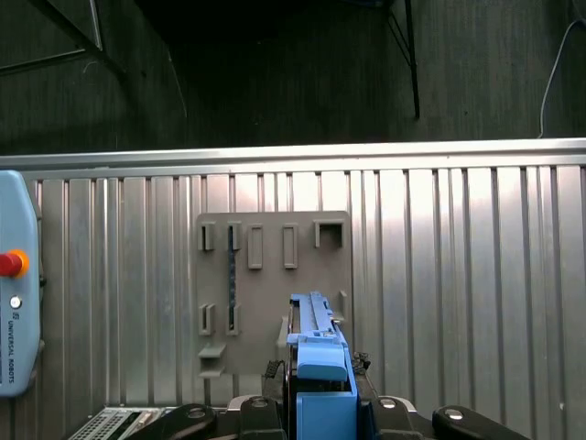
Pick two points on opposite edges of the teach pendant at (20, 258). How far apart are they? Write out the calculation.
True size ≈ 28.5 cm
Edges: (20, 173), (20, 394)
Apparent size = 394 − 173 = 221 px
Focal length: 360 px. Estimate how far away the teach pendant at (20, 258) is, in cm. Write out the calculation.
Distance = focal length × true size / apparent size = 360 × 28.5 / 221 = 46.4 cm
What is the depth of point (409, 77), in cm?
129.8
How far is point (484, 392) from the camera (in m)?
0.481
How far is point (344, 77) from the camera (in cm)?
130.9
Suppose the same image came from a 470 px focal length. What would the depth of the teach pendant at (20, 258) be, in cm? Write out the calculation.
Distance = focal length × true size / apparent size = 470 × 28.5 / 221 = 60.6 cm
